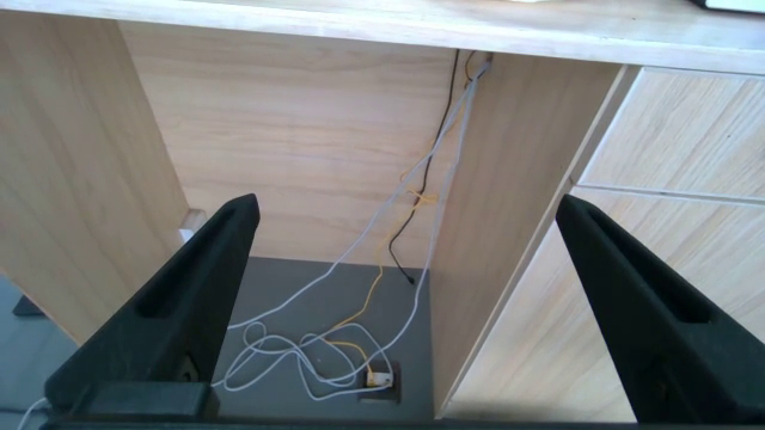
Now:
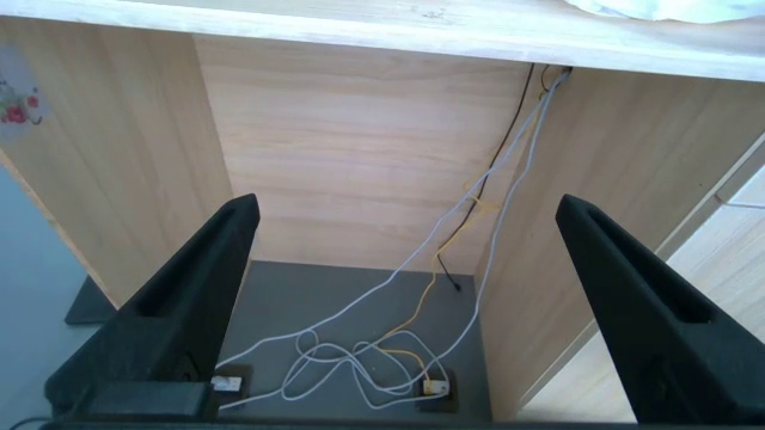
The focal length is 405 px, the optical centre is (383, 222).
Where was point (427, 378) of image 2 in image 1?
[369, 369]
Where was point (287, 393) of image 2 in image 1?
[229, 384]
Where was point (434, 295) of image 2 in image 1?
[383, 288]
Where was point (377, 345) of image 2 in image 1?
[324, 337]
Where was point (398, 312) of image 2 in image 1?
[348, 305]
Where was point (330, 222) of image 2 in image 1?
[280, 215]
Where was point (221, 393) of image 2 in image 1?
hidden
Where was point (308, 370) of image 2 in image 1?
[253, 362]
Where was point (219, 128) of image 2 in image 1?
[158, 119]
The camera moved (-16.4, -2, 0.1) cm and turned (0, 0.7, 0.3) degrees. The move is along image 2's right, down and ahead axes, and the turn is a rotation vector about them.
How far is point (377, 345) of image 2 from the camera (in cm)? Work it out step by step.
Same point in image 1: (324, 337)
Lens distortion: small
Corrected for the turn = (324, 337) rotated by (0, -0.7, -0.3) degrees = (320, 338)
Disparity in x = 320 - 377 = -57 px
Pixels from centre = 320 - 383 = -63 px
Depth = (focal length * move right - pixels from centre * move ahead) / disparity = (405 * (-16.4) - (-63) * 0.1) / (-57) = (-6642 - (-6.3)) / (-57) = -6635.7 / (-57) = 116.4 cm
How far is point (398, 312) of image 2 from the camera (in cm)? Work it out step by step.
Same point in image 1: (348, 305)
Lens distortion: small
Corrected for the turn = (348, 305) rotated by (0, -0.7, -0.3) degrees = (343, 305)
Disparity in x = 343 - 398 = -55 px
Pixels from centre = 343 - 383 = -40 px
Depth = (focal length * move right - pixels from centre * move ahead) / disparity = (405 * (-16.4) - (-40) * 0.1) / (-55) = (-6642 - (-4)) / (-55) = -6638 / (-55) = 120.7 cm
